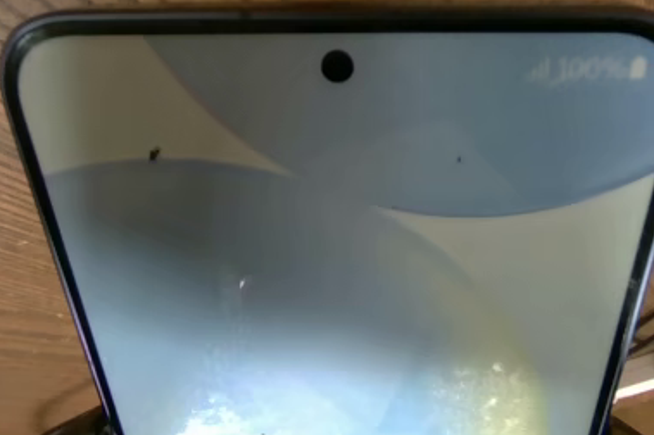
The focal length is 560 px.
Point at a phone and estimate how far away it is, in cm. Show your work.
Position in the image: (351, 187)
Edge pixels: (62, 278), (646, 278)
Size in the image = 646 - 62 = 584 px
Physical size ≈ 7.5 cm
Depth = focal length × physical size / size in the image = 560 × 7.5 / 584 = 7.2 cm
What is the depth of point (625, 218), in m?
0.067
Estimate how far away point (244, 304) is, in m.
0.075
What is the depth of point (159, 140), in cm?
6.4
